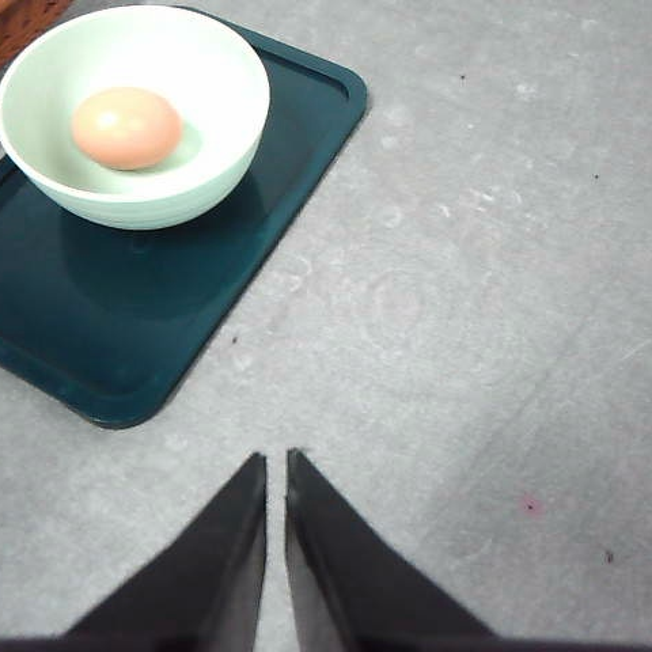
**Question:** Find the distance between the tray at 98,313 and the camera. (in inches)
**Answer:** 12.4 inches, roughly.

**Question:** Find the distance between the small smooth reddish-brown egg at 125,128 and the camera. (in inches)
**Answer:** 12.5 inches, roughly.

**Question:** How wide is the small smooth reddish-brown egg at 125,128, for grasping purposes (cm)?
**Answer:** Just about 5.6 centimeters.

